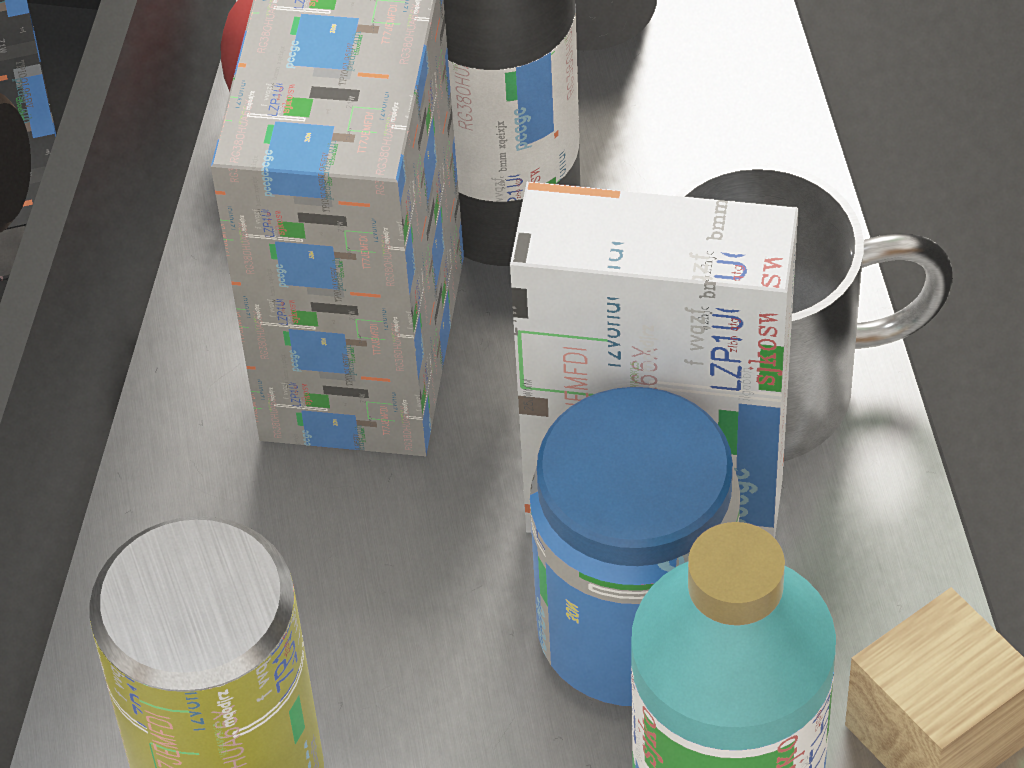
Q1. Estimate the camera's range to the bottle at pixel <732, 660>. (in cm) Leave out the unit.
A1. 97.6

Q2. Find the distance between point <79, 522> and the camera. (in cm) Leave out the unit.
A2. 115.9

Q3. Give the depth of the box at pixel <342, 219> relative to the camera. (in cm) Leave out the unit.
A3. 106.6

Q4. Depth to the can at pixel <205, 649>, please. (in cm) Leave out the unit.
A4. 98.6

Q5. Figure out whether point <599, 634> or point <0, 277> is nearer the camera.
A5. point <599, 634>

